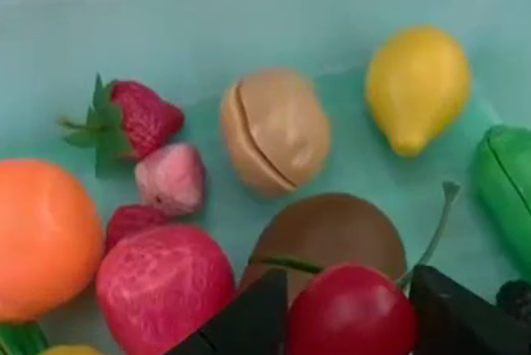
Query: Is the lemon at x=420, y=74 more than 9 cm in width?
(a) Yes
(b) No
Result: (b) No
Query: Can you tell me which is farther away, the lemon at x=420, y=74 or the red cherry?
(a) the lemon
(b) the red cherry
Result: (a) the lemon
